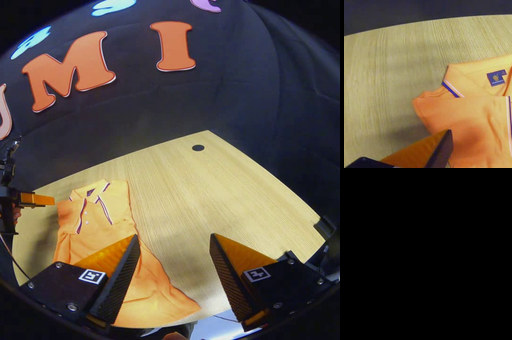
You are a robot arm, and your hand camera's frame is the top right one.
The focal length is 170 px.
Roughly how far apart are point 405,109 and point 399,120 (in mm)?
27

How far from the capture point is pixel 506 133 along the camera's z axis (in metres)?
0.241

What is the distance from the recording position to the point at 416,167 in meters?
0.098

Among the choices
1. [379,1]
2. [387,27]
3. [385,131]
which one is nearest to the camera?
[385,131]

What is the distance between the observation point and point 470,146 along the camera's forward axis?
0.240 metres

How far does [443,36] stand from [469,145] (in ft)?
0.949

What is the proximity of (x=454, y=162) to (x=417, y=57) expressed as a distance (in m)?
0.251

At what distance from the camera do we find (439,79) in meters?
0.326

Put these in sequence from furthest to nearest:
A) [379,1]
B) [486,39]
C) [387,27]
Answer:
1. [387,27]
2. [486,39]
3. [379,1]

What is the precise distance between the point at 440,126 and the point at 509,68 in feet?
0.652

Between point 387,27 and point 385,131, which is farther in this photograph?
point 387,27

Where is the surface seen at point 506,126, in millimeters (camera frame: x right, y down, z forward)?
(129, 87, 247)

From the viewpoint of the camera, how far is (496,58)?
0.326 m

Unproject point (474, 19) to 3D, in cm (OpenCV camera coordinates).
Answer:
(12.4, -21.1, 41.7)

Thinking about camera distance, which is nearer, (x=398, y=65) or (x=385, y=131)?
(x=385, y=131)

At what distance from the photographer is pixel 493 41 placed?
36.6 centimetres

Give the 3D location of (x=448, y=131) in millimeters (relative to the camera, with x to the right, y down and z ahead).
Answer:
(17, 54, 156)

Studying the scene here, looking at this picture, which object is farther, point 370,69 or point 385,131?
point 370,69

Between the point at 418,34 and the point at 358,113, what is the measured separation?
0.257 m

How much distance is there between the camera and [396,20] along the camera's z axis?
388 mm

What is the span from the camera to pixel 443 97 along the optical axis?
0.293 meters

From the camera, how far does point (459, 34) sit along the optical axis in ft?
1.288

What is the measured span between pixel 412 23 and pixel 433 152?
1.284ft
